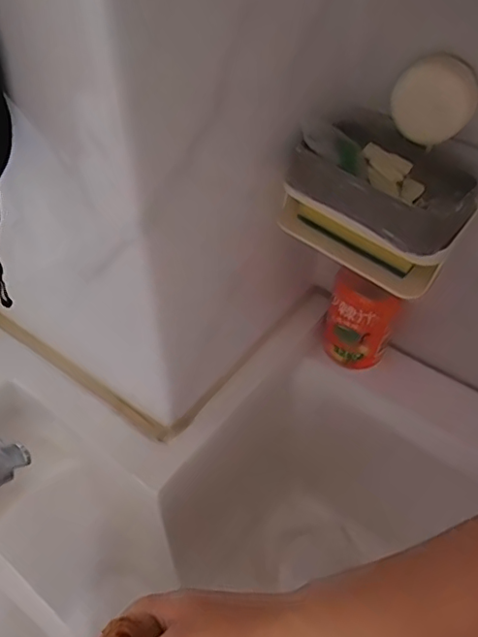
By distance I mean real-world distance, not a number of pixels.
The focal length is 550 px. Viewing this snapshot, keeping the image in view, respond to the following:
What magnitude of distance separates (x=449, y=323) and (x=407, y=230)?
0.181m

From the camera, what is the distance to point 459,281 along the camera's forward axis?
47.4 cm

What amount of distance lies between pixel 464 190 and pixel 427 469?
0.819ft

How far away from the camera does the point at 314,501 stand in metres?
0.638

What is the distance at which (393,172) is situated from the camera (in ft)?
1.337

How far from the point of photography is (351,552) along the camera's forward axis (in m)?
0.593

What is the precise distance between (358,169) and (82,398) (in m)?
0.299

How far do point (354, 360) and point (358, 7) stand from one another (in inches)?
11.37

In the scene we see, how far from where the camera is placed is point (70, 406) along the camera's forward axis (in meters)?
0.483

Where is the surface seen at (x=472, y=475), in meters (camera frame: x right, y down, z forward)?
(0.203, 0.137, 0.479)

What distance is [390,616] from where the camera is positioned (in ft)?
0.982

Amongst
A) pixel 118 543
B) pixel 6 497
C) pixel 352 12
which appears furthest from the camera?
pixel 118 543

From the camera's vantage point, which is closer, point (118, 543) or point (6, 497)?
point (6, 497)

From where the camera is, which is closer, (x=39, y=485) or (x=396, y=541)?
(x=39, y=485)

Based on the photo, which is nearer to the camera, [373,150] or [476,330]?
[373,150]

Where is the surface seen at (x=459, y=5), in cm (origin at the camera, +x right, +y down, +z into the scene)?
(14.8, -21.0, 38.2)

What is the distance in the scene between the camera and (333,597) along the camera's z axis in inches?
11.94

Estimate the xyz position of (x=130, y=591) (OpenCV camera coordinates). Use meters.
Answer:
(-0.113, 0.285, 0.565)

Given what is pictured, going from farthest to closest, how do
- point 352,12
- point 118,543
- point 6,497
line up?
1. point 118,543
2. point 6,497
3. point 352,12

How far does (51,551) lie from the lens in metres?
0.488

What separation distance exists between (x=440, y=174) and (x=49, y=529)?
0.435 meters

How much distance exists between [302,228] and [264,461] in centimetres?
33.1

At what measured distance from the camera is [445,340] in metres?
0.515
